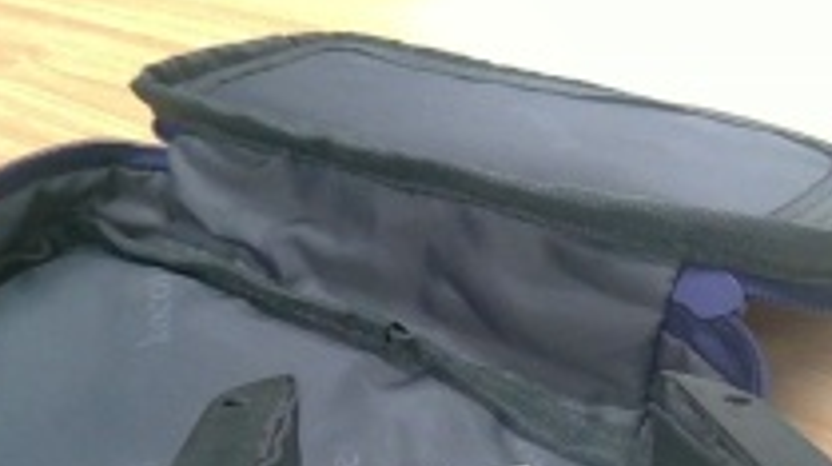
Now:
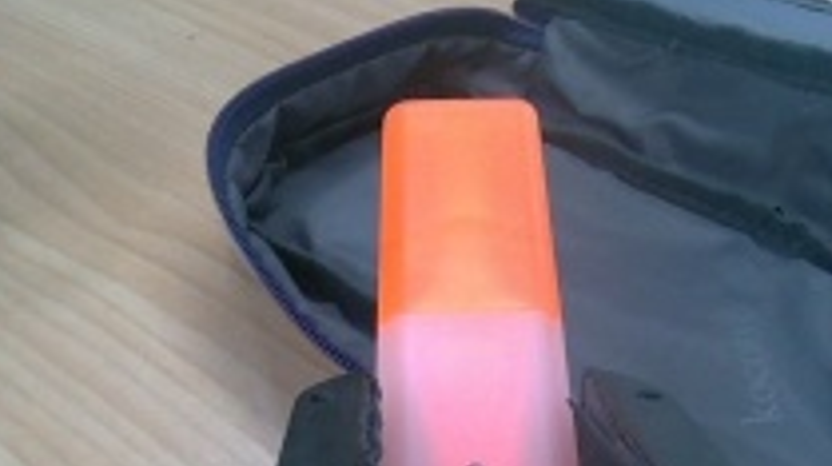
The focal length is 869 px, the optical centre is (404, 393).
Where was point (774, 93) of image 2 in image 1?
[381, 198]
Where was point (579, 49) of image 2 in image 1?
[201, 166]
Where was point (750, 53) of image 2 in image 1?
[349, 160]
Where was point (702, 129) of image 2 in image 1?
[328, 240]
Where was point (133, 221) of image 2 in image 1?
out of view
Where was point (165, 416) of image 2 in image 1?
out of view
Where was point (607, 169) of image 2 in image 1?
[238, 296]
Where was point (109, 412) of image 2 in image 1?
out of view
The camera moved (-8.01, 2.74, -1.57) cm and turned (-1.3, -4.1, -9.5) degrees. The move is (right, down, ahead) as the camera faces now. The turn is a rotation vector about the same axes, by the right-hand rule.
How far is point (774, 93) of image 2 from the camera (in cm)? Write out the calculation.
Match in image 1: (381, 198)
Lens distortion: small
Corrected for the turn = (381, 198) rotated by (1.3, 4.1, 9.5) degrees = (477, 181)
Disparity in x = 477 - 774 = -297 px
Pixels from centre = 477 - 404 = 73 px
Depth = (focal length * move right - pixels from centre * move ahead) / disparity = (869 * (-8.01) - 73 * (-1.57)) / (-297) = (-6960.69 - (-114.61)) / (-297) = -6846.08 / (-297) = 23.1 cm
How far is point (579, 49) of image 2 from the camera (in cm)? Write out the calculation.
Match in image 1: (201, 166)
Lens distortion: small
Corrected for the turn = (201, 166) rotated by (1.3, 4.1, 9.5) degrees = (306, 123)
Disparity in x = 306 - 579 = -273 px
Pixels from centre = 306 - 404 = -98 px
Depth = (focal length * move right - pixels from centre * move ahead) / disparity = (869 * (-8.01) - (-98) * (-1.57)) / (-273) = (-6960.69 - 153.86) / (-273) = -7114.55 / (-273) = 26.1 cm
